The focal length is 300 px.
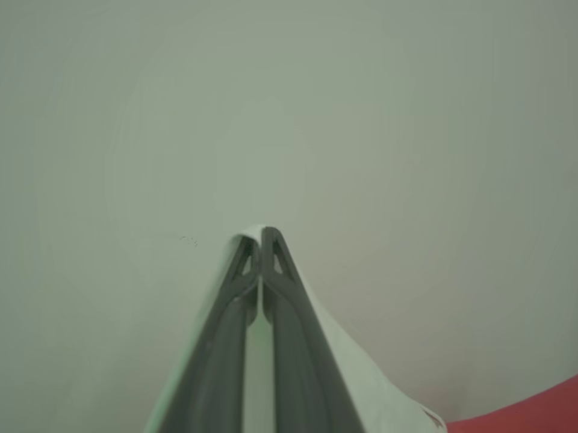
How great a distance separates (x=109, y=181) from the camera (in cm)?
21.6

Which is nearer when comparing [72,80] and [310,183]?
[72,80]

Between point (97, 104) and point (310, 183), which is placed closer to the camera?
point (97, 104)

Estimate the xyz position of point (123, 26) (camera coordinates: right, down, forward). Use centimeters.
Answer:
(-13.1, -15.2, 22.0)

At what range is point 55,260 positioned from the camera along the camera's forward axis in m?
0.199

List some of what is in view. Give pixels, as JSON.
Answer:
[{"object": "garment", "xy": [352, 361]}]

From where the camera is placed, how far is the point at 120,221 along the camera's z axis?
21.9 centimetres

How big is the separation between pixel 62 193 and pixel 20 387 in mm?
152

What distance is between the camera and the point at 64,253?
202mm

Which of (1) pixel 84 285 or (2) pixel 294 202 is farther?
(2) pixel 294 202

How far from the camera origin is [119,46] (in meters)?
0.218

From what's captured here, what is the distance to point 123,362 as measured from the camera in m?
0.218

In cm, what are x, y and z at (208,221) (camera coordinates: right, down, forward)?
(-6.9, 0.4, 24.8)

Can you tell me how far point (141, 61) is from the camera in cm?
22.4

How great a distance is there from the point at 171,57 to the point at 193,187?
10.8cm

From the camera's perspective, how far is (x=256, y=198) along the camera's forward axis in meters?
0.264

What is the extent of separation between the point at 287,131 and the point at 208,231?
4.60 inches

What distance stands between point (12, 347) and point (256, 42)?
1.050 ft
